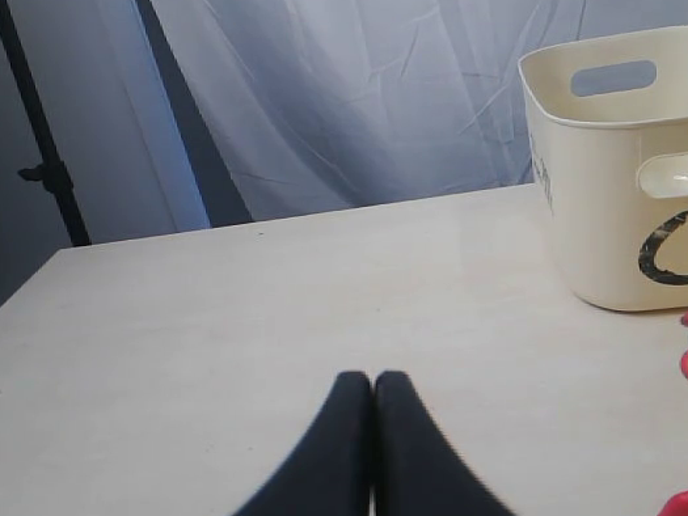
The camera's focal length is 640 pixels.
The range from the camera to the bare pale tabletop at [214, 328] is 54.5 centimetres.
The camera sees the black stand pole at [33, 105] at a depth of 79.2 centimetres.
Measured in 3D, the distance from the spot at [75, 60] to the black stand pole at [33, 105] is 23.0 centimetres.
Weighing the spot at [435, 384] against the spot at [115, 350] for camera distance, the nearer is the spot at [435, 384].
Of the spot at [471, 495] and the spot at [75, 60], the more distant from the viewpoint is the spot at [75, 60].
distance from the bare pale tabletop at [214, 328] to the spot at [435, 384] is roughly 20.7 centimetres
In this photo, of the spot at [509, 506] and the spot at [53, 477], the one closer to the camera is the spot at [509, 506].
